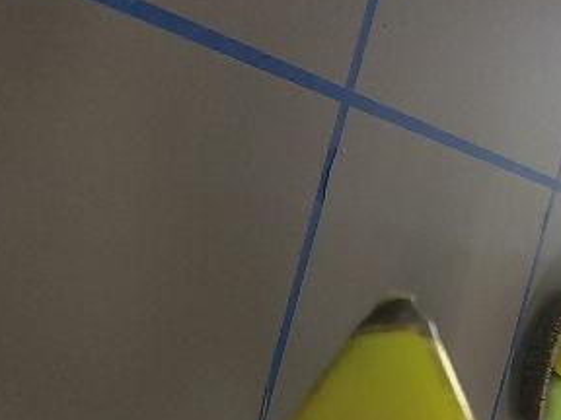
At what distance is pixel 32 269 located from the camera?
18.01 inches

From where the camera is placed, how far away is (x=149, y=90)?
489 mm

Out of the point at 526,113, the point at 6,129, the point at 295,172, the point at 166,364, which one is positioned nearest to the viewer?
the point at 6,129

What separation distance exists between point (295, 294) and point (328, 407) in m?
0.496

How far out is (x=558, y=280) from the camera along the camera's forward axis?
99.9cm

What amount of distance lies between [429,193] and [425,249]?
1.97 inches

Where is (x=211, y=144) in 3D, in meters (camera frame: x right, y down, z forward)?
(-0.040, -0.038, 0.534)

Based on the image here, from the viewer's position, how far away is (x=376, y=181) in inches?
26.66

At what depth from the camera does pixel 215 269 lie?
56.2 cm

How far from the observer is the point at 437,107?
72.0 centimetres

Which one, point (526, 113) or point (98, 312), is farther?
point (526, 113)

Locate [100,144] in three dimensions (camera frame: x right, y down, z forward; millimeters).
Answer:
(-93, -34, 472)

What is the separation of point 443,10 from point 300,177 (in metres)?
0.194

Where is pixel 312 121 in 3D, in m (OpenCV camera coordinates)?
(0.021, -0.059, 0.602)

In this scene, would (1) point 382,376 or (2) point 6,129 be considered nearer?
(1) point 382,376

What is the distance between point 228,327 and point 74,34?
8.79 inches

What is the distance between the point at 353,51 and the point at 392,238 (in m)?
0.165

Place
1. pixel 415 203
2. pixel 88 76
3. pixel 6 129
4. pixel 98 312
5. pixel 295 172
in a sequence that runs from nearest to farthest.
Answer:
1. pixel 6 129
2. pixel 88 76
3. pixel 98 312
4. pixel 295 172
5. pixel 415 203

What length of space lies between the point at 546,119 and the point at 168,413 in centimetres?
51.0

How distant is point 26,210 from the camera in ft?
1.467

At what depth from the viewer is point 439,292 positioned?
79.4 cm

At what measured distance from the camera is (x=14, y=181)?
0.439 m
